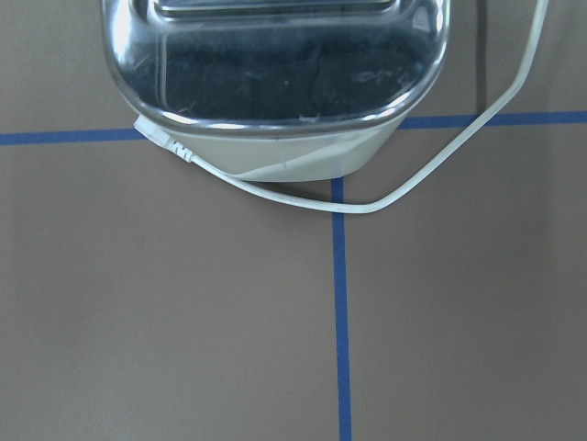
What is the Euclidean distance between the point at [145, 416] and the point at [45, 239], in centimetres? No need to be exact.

18 cm.

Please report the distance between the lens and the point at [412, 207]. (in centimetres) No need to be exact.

36 cm.

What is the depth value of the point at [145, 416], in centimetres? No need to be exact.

36 cm.

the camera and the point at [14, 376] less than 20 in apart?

Yes.

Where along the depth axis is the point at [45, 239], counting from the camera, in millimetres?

371 mm.

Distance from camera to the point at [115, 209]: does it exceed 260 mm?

Yes.

